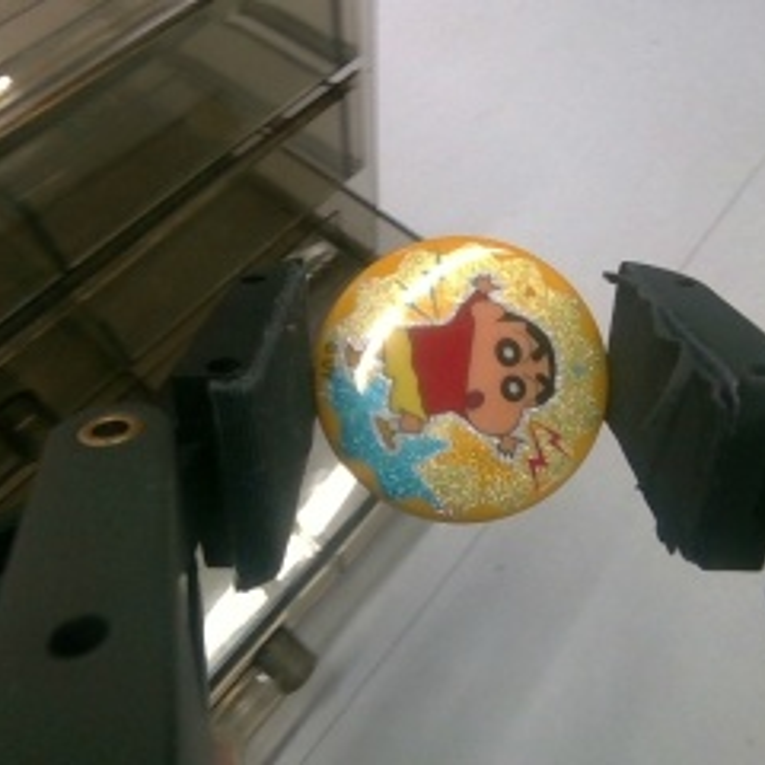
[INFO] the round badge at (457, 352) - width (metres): 0.038
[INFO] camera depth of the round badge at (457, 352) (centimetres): 9.3
